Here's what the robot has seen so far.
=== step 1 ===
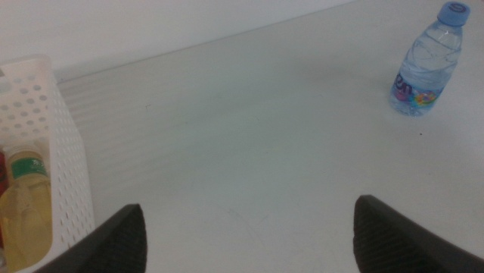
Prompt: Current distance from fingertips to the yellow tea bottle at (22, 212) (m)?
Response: approximately 0.327 metres

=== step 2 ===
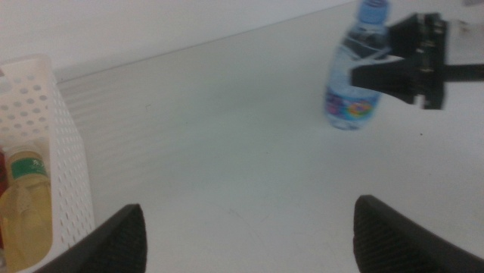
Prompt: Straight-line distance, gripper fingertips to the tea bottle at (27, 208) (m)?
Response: approximately 0.322 metres

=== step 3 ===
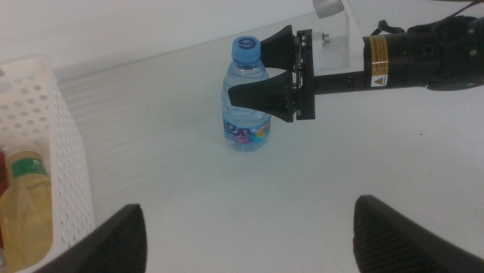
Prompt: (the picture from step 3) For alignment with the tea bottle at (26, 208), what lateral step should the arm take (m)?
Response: left 0.222 metres

